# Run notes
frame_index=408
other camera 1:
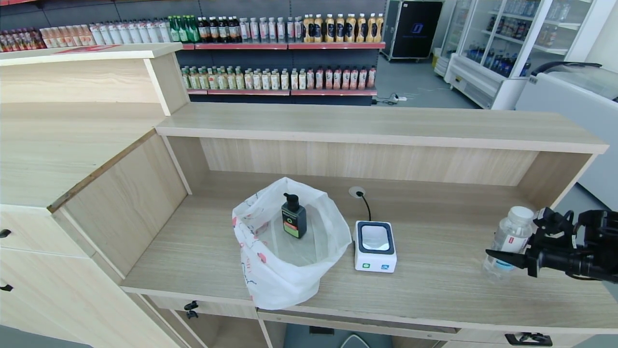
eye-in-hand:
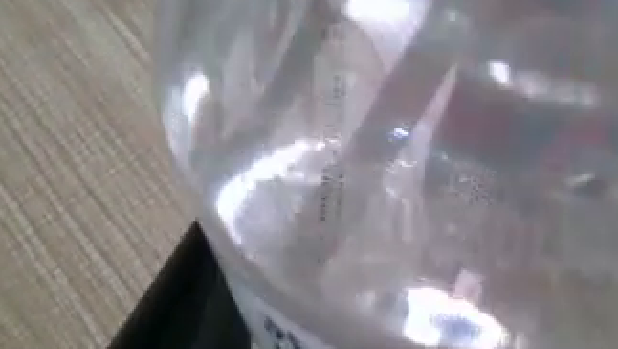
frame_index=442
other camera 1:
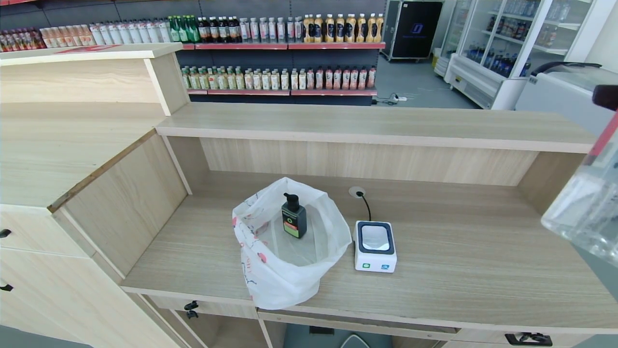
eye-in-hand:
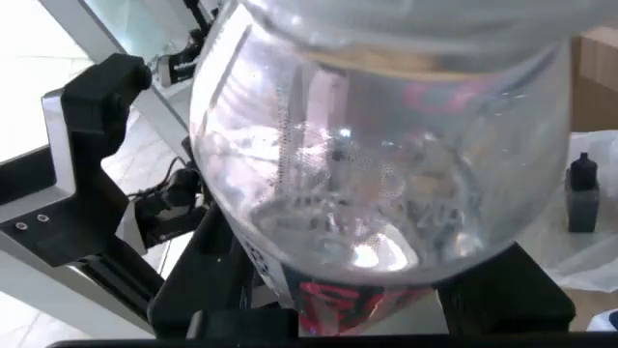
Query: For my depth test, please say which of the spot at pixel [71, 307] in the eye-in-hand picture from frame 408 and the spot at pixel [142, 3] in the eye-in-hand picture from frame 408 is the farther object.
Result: spot at pixel [142, 3] in the eye-in-hand picture from frame 408
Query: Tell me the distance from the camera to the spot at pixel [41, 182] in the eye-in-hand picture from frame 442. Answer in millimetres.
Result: 269
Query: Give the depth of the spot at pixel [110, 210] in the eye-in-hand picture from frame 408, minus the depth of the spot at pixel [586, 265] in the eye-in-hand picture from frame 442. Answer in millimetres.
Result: -253
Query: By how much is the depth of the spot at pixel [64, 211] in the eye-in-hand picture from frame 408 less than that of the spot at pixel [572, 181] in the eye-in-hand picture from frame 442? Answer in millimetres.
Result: 258
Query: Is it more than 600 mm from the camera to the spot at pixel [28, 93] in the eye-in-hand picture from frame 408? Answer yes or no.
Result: no
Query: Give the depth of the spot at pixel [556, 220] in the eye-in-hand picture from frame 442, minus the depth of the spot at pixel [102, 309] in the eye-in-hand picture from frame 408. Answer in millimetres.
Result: 337
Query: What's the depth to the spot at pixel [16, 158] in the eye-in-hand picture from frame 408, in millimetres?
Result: 238
